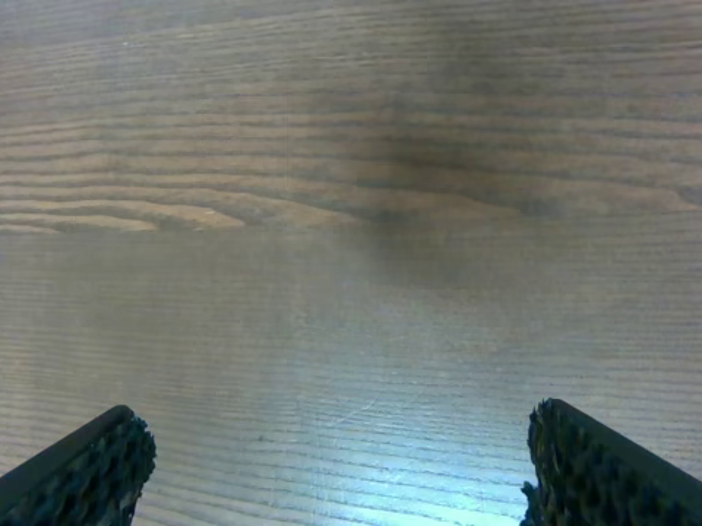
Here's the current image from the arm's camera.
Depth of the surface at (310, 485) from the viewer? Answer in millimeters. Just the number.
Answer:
262
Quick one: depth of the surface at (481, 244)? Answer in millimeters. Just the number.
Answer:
264
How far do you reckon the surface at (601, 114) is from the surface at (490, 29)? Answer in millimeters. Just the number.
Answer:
81
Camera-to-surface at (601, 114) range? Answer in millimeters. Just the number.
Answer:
262
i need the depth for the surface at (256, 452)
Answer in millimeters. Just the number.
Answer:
270
